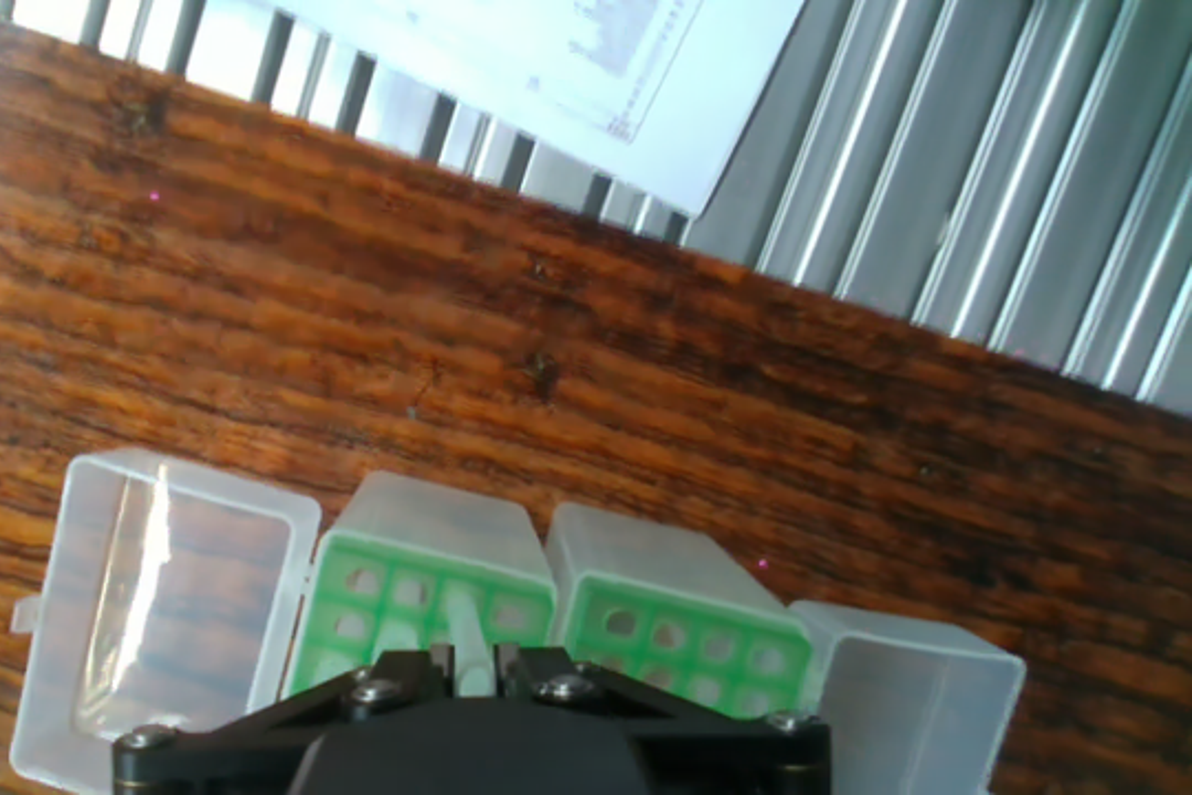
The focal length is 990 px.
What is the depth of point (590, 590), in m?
0.352
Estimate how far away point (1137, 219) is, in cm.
47.4
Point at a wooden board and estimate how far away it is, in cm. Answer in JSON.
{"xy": [213, 288], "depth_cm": 46.5}
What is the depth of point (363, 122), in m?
0.458
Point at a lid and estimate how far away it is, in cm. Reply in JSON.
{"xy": [184, 542], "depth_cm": 47.8}
